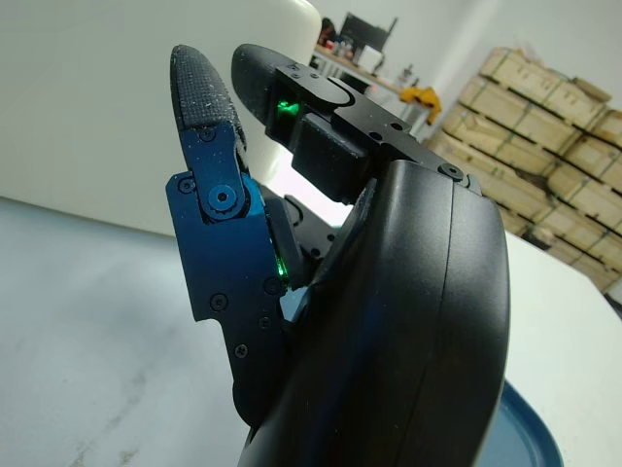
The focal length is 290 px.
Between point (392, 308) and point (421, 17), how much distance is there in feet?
10.86

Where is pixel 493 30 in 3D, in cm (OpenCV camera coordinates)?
(167.8, -171.5, 249.3)

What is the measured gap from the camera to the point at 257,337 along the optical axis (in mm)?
70

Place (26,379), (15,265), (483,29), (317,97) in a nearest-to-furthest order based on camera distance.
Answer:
(317,97)
(26,379)
(15,265)
(483,29)

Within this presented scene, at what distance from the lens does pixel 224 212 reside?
6.9 centimetres

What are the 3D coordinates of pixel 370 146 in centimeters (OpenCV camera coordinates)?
(2.1, -2.4, 8.6)

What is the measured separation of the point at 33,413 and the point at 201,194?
146 mm

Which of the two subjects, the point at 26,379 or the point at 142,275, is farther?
the point at 142,275

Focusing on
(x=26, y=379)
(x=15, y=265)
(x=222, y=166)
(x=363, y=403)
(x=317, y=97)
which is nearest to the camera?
(x=363, y=403)

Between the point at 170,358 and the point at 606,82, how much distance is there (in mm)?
3601

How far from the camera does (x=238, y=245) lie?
0.07m

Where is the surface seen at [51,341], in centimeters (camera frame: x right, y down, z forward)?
(-13.0, 5.9, 15.1)

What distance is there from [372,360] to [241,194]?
45 mm

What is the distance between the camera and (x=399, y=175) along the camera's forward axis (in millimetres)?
69

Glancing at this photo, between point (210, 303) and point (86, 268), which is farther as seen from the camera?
point (86, 268)

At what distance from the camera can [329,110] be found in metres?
0.09

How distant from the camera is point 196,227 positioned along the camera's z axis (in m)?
0.07

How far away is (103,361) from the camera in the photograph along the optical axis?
0.506ft

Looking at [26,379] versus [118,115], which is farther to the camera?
[118,115]

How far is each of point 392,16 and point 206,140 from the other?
128.67 inches

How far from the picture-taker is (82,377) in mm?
146

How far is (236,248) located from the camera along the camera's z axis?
69 mm

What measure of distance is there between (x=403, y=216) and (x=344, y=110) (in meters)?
0.05
